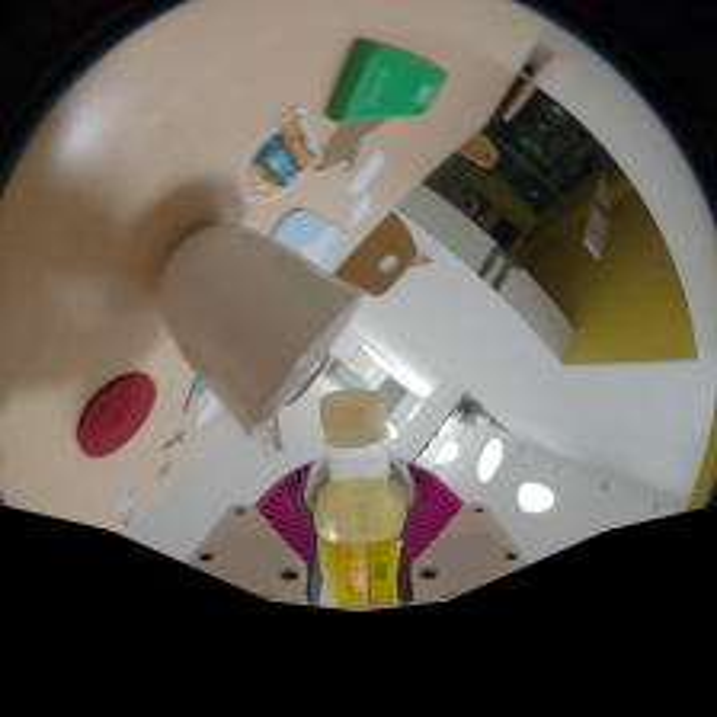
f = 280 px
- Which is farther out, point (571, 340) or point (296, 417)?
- point (296, 417)
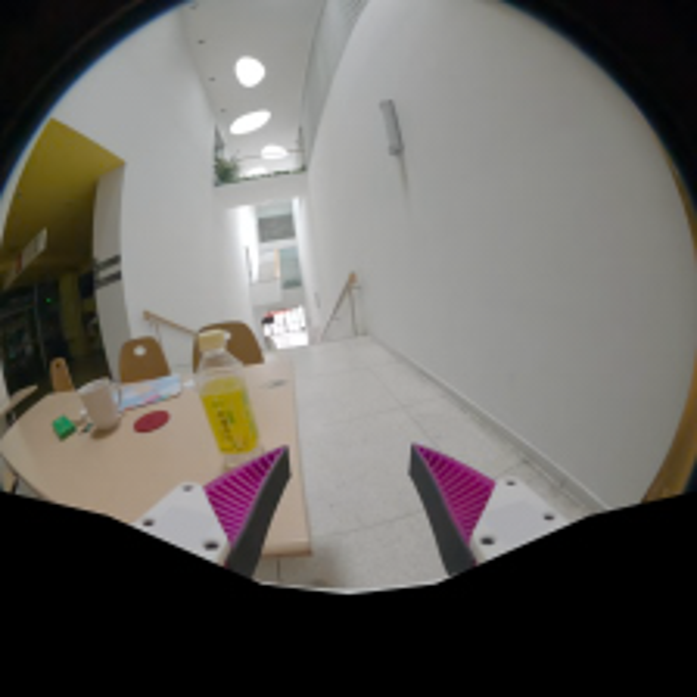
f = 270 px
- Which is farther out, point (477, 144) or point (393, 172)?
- point (393, 172)
